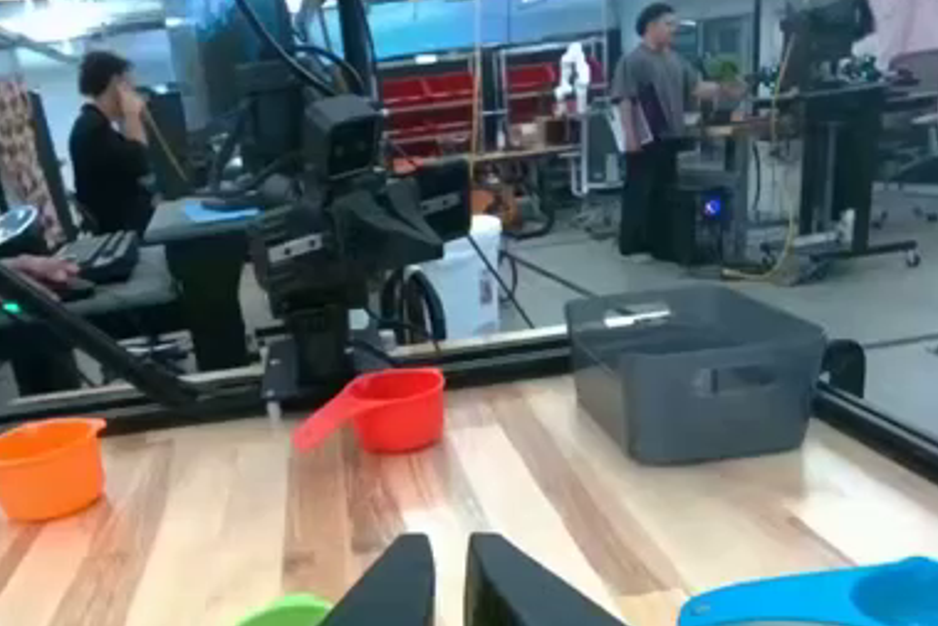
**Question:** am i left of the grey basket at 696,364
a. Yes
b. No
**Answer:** a

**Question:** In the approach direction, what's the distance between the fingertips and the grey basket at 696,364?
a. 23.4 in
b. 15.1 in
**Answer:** b

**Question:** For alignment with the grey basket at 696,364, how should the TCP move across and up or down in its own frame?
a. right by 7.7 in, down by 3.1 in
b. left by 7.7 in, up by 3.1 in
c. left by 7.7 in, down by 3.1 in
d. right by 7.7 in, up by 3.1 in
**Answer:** a

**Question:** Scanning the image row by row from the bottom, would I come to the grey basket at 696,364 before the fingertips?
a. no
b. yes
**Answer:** a

